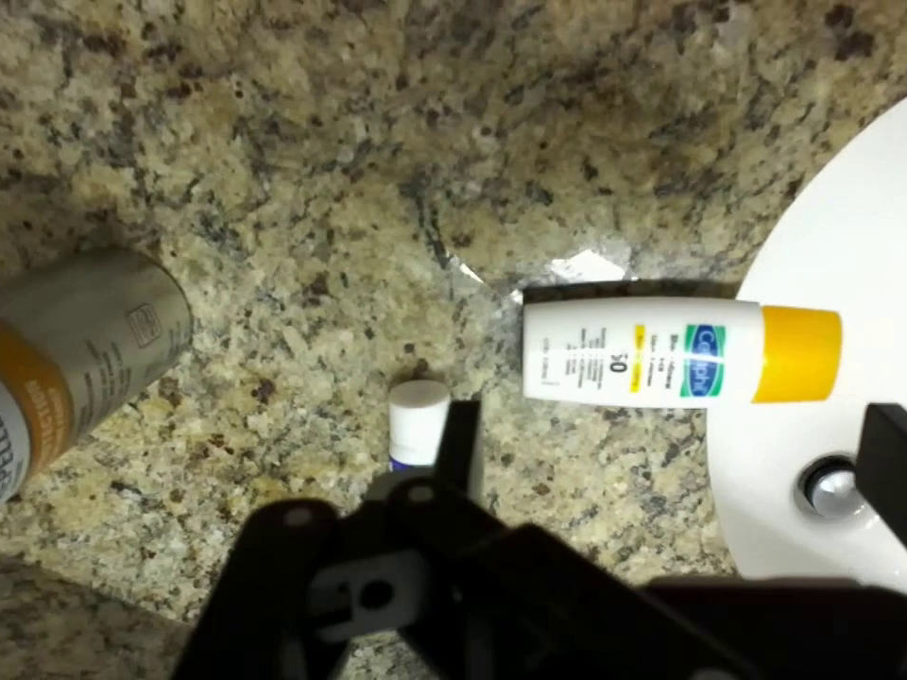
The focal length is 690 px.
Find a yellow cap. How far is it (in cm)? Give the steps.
Location: (804, 333)
Opposite edges: (794, 400), (804, 308)
Span in the image = √((804 - 794)² + (400 - 308)²) = 93 px
Physical span ≈ 3.5 cm
Depth = focal length · physical span / span in the image = 690 · 3.5 / 93 = 26.0 cm
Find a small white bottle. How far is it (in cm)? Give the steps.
Location: (670, 352)
Opposite edges: (523, 352), (840, 352)
Span in the image = 840 - 523 = 317 px
Physical span ≈ 11.6 cm
Depth = focal length · physical span / span in the image = 690 · 11.6 / 317 = 25.2 cm
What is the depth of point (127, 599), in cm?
30.9
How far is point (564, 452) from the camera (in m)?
0.290
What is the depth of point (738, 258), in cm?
26.4
